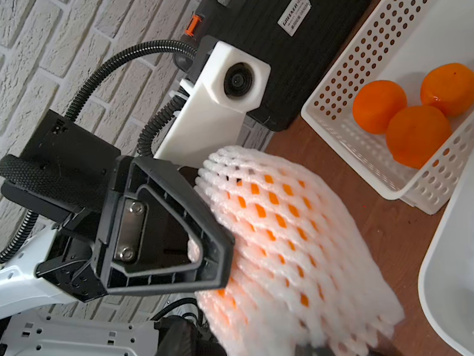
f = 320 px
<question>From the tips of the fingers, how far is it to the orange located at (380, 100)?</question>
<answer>41 cm</answer>
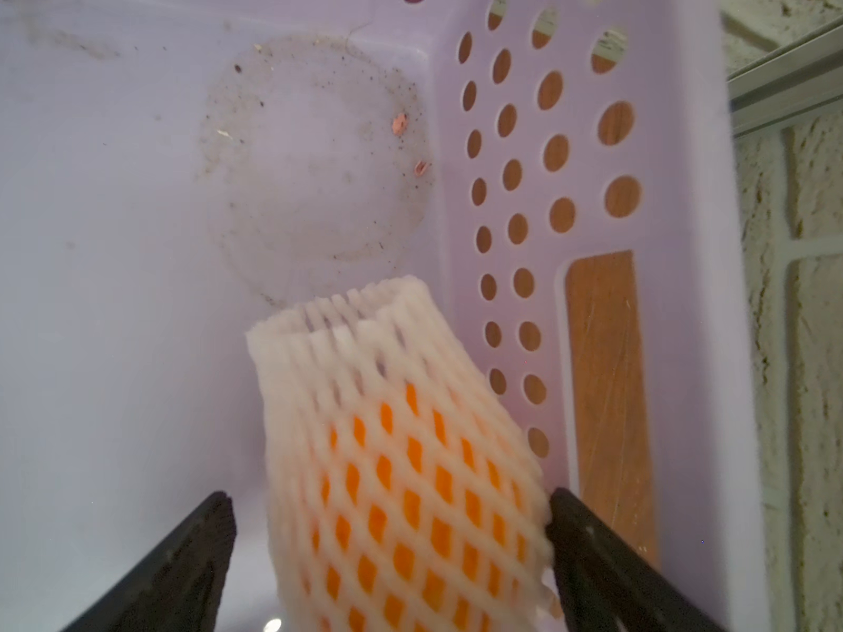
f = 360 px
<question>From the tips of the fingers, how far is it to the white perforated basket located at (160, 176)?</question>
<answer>11 cm</answer>
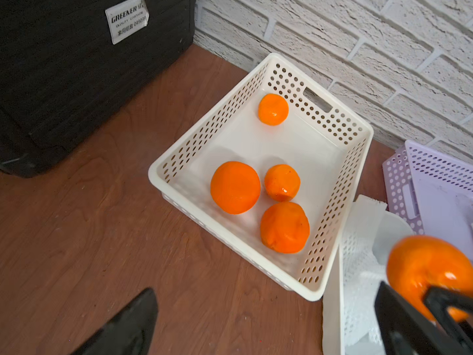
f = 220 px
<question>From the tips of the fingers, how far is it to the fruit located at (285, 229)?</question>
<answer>22 cm</answer>
